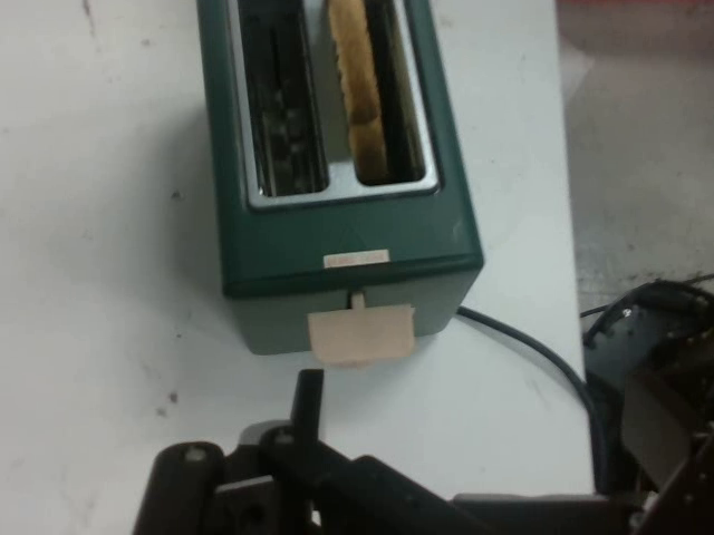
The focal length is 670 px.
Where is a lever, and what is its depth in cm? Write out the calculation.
Location: (360, 337)
Edge pixels: (308, 330), (414, 326)
Apparent span = √((414 − 308)² + (330 − 326)²) = 106 px
Real span ≈ 5.1 cm
Distance = focal length × real span / apparent span = 670 × 5.1 / 106 = 32.2 cm
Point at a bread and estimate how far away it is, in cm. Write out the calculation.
Location: (360, 90)
Edge pixels: (343, 93), (377, 88)
Apparent span = √((377 − 343)² + (93 − 88)²) = 34 px
Real span ≈ 1.6 cm
Distance = focal length × real span / apparent span = 670 × 1.6 / 34 = 31.5 cm
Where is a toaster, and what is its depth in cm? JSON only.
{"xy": [346, 252], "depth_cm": 31.8}
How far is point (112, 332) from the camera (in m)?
0.458
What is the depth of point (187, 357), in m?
0.455
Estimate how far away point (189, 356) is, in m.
0.456
